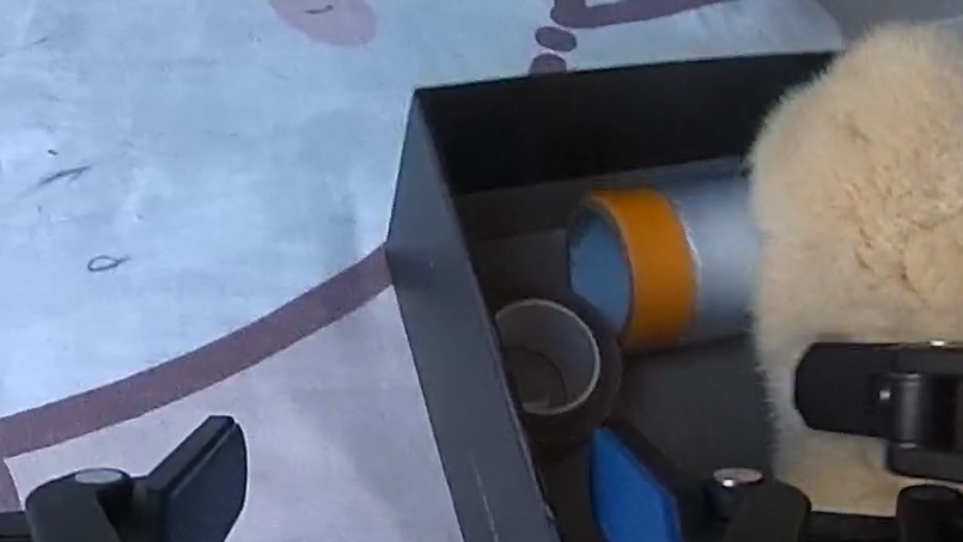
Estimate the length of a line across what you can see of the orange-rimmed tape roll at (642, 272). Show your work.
Actual span ≈ 4.0 cm
Edge pixels: (651, 183), (675, 345)
Span in the image = sqrt((675 - 651)^2 + (345 - 183)^2) = 164 px
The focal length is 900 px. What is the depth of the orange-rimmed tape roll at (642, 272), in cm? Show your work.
Distance from the camera = focal length * actual span / span in the image = 900 * 4.0 / 164 = 22.0 cm
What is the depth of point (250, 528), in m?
0.20
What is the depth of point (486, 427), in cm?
16.9
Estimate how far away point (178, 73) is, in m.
0.27
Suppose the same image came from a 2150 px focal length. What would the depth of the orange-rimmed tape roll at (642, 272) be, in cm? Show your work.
Distance from the camera = focal length * actual span / span in the image = 2150 * 4.0 / 164 = 52.4 cm
